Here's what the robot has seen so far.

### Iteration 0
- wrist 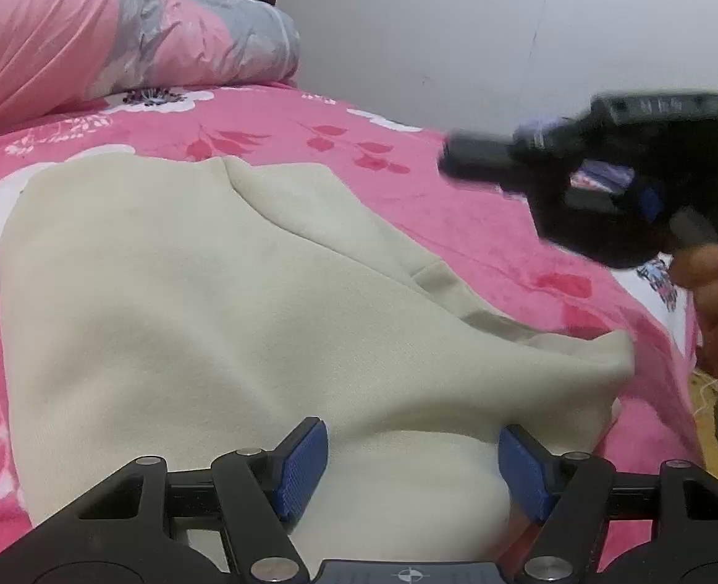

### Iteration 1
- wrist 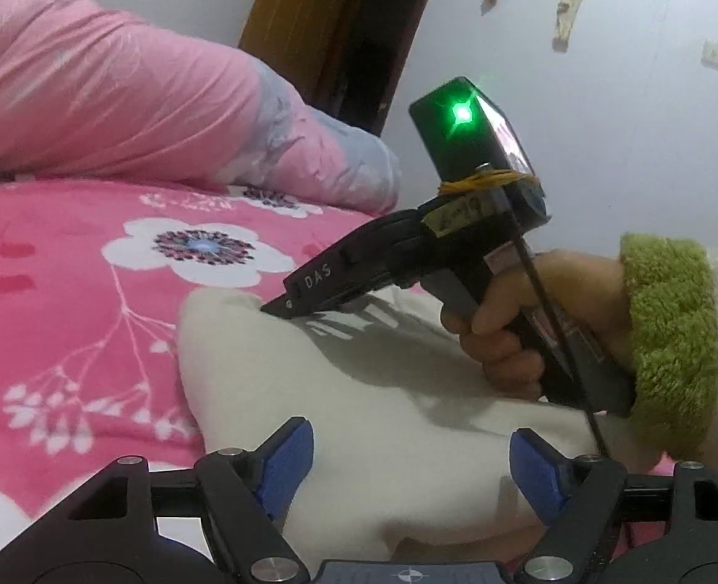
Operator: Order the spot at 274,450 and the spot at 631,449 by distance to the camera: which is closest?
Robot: the spot at 274,450
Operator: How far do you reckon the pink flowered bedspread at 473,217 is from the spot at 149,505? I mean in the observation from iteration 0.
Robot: roughly 427 millimeters
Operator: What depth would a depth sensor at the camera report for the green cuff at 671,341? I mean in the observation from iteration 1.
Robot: roughly 182 millimeters
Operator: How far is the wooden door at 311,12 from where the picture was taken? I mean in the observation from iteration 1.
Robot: roughly 2483 millimeters
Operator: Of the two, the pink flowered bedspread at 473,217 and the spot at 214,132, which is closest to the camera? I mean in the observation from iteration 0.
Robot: the pink flowered bedspread at 473,217
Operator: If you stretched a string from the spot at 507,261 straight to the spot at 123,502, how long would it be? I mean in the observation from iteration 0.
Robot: roughly 350 millimeters
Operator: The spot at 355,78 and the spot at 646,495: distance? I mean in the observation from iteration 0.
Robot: roughly 1801 millimeters
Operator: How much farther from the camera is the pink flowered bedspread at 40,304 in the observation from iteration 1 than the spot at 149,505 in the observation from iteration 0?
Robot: 227 millimeters
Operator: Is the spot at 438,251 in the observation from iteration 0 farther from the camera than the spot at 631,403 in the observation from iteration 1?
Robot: yes
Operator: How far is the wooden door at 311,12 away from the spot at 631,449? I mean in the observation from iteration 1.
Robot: roughly 2962 millimeters
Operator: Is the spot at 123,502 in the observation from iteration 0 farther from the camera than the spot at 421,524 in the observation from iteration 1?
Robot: no
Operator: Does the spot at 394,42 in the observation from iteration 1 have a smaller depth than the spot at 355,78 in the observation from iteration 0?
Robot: no
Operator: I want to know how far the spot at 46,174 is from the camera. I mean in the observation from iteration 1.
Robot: roughly 610 millimeters
